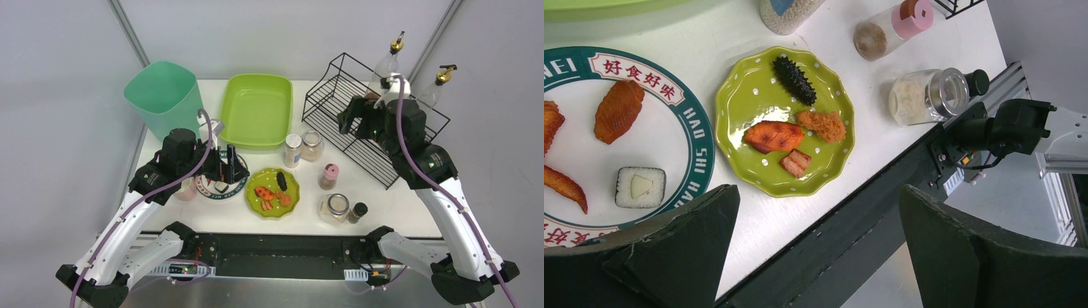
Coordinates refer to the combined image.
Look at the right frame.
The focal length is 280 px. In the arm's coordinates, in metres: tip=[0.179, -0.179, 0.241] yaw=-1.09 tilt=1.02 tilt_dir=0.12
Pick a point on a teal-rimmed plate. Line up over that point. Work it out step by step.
Teal-rimmed plate: at (685, 138)
Going straight down, the gripper lands at: (728, 178)
Offset right in the picture ≈ -0.049 m
Offset up in the picture ≈ 0.046 m
Picture right, in the arm's axes = (cos(yaw), sin(yaw)) = (cos(-1.09), sin(-1.09)) = (0.462, -0.887)
Picture up, in the arm's axes = (-sin(yaw), cos(yaw)) = (0.887, 0.462)
Move = offset right × picture right + offset up × picture up = -0.049 × (0.462, -0.887) + 0.046 × (0.887, 0.462) = (0.018, 0.065) m
Target = tip + move = (0.179, -0.179) + (0.018, 0.065) = (0.197, -0.114) m
Distance to move = √(0.018² + 0.065²) = 0.067 m
Lined up before the move (within 0.02 m)? 0.067 ≥ 0.02, so no
